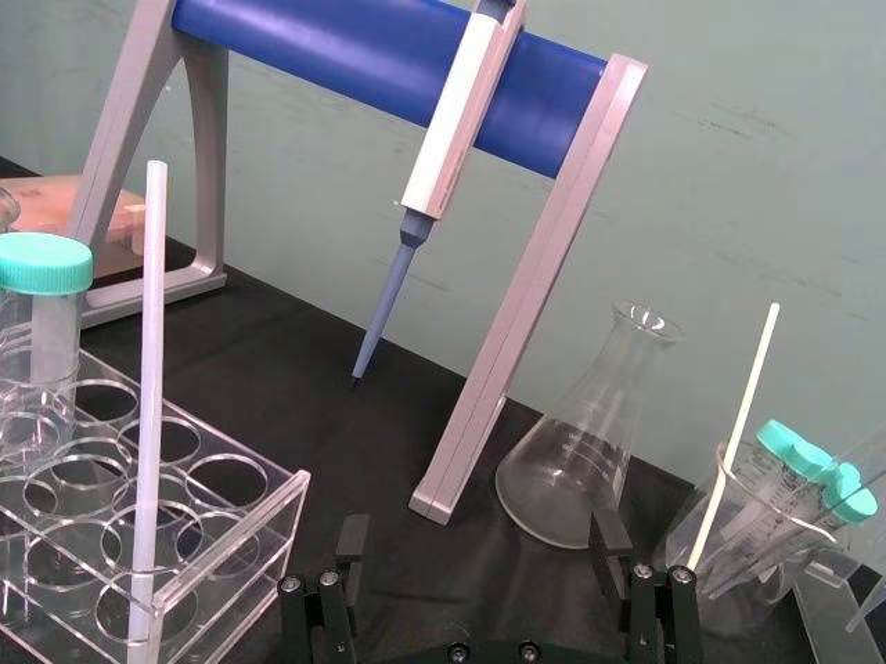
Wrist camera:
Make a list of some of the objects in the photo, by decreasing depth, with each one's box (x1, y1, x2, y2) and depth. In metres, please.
1. glass Erlenmeyer flask: [496, 302, 682, 549]; 0.322 m
2. blue pipette stand: [68, 0, 606, 326]; 0.308 m
3. glass beaker: [653, 441, 842, 638]; 0.288 m
4. pipette: [352, 0, 526, 389]; 0.268 m
5. glass beaker: [0, 188, 21, 232]; 0.246 m
6. white plastic stick: [127, 160, 168, 664]; 0.189 m

